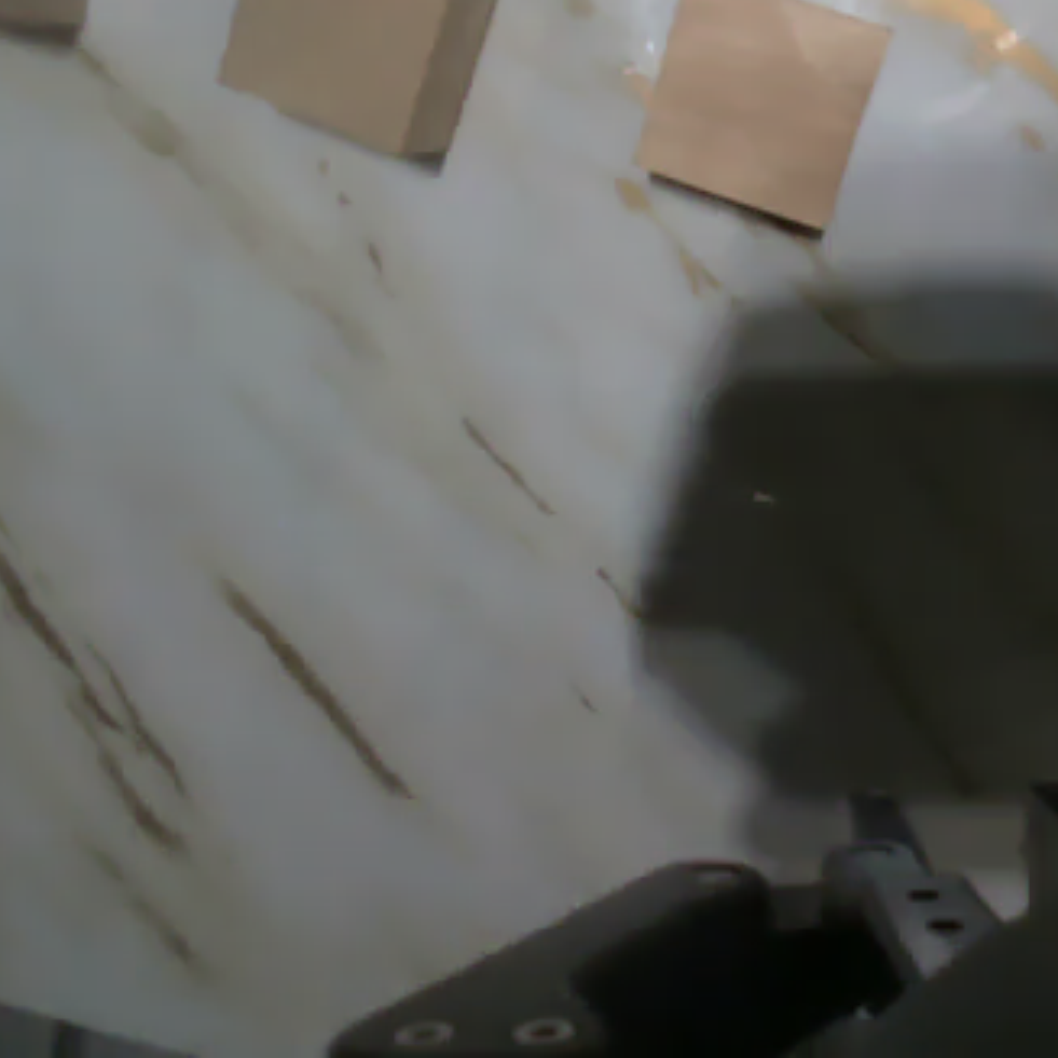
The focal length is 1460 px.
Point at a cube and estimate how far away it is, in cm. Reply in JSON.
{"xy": [768, 72], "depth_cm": 35.0}
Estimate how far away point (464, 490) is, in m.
0.43
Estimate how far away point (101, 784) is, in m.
0.47
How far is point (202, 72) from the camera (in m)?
0.41
